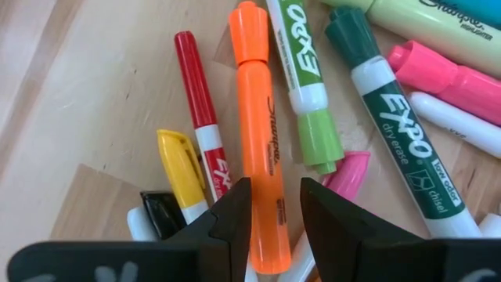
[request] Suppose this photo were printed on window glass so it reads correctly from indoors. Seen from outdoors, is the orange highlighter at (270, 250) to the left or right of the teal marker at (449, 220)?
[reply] right
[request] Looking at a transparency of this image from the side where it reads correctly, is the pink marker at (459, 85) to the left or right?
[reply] right
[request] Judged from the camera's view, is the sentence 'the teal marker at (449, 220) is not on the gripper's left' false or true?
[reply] true
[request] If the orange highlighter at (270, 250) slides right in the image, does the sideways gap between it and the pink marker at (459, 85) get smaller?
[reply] yes
